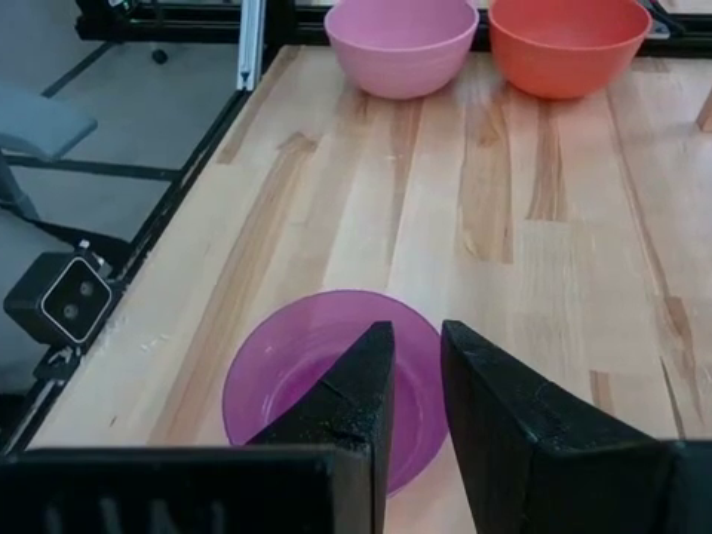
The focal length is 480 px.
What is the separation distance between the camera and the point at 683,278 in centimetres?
32.3

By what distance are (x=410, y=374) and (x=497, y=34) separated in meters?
0.34

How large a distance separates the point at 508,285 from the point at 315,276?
13.6 cm

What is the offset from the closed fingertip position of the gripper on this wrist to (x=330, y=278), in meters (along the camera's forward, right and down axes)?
(0.241, -0.034, -0.010)

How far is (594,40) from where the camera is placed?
1.617 ft

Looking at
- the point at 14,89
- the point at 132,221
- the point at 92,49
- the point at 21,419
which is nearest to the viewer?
the point at 21,419

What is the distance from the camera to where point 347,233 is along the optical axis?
37.7 cm

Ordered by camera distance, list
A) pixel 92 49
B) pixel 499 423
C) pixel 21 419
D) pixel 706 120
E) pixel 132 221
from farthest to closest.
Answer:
pixel 92 49 > pixel 132 221 > pixel 706 120 > pixel 21 419 > pixel 499 423

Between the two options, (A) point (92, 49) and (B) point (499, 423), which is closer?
(B) point (499, 423)

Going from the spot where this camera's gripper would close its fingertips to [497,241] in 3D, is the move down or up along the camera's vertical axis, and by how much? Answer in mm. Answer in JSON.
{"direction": "up", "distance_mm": 38}

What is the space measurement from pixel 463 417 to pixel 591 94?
0.50 meters

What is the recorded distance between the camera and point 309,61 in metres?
0.58

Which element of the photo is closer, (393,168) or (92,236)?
(393,168)

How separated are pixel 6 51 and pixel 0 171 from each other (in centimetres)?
234.5

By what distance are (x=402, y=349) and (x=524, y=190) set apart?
0.19 metres

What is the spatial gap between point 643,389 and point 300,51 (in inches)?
20.54

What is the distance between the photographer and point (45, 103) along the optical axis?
71.9 centimetres

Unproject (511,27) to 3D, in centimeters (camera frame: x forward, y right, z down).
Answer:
(50.5, 16.6, -25.6)

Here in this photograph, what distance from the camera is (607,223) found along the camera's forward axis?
0.36 metres

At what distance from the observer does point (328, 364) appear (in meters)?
0.31

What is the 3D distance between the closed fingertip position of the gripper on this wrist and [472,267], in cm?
24.7

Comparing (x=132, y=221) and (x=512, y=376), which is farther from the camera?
(x=132, y=221)

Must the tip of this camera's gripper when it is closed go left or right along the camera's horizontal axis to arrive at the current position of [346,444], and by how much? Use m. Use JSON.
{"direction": "left", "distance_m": 0.017}

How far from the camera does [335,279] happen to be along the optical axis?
0.35 m

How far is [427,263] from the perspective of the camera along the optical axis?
13.80 inches

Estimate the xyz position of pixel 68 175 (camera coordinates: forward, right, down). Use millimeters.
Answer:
(1866, -1082, -345)

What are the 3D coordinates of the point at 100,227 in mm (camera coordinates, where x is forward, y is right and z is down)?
(1648, -852, -131)
